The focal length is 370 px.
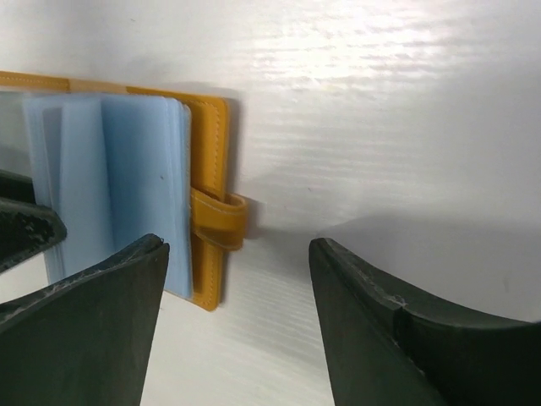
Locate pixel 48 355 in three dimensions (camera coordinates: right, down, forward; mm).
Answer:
(-39, 27, 60)

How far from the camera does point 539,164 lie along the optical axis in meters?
0.119

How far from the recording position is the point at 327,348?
12.8 cm

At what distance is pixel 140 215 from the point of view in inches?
6.65

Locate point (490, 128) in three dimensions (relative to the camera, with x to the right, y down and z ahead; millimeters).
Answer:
(71, -24, 122)

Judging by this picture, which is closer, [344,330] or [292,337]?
[344,330]

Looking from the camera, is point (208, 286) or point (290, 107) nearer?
point (290, 107)

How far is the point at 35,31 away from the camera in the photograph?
0.196 meters

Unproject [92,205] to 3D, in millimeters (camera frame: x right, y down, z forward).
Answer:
(-81, 1, 159)

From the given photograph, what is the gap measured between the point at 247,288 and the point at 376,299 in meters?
0.101

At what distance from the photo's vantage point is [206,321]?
0.194 metres

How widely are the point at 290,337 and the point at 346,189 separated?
77 millimetres

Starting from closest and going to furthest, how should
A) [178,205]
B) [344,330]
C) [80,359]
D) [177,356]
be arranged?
1. [80,359]
2. [344,330]
3. [178,205]
4. [177,356]

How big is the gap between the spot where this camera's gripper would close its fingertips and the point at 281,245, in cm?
2.4

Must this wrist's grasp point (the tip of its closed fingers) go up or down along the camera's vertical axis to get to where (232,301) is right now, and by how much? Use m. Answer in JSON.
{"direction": "down", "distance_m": 0.032}

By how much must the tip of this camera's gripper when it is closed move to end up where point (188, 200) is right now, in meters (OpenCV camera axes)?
(-0.024, -0.019, 0.013)

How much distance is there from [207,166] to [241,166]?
15 mm

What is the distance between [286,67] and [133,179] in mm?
84

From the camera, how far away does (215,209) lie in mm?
158

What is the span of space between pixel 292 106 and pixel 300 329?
0.329 ft

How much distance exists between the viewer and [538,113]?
4.57 inches

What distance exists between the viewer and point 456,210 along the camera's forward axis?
5.19 inches

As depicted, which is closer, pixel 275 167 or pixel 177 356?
pixel 275 167

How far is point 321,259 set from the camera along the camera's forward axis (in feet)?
0.442

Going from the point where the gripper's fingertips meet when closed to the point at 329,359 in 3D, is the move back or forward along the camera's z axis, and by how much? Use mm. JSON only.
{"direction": "back", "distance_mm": 23}

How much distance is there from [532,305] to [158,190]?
14.8 cm

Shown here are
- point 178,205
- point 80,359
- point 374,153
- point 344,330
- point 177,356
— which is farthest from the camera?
point 177,356
